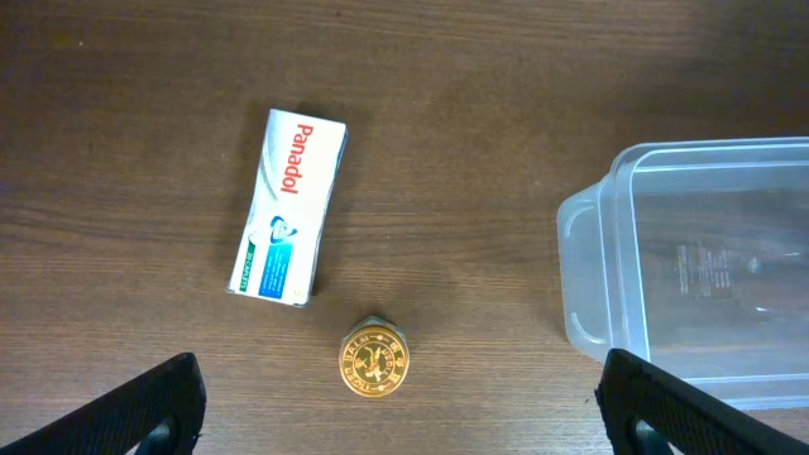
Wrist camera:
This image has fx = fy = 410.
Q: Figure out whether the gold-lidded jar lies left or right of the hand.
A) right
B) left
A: B
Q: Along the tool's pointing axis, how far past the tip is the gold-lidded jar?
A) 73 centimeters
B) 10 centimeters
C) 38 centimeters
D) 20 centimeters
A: B
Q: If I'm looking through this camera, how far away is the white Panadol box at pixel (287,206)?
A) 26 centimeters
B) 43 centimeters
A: A
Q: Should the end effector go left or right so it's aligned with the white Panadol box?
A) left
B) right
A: A
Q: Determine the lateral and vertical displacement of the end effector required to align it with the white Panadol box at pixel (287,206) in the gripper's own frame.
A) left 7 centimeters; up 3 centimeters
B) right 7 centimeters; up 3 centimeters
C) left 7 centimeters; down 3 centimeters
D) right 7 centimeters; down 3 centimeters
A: C
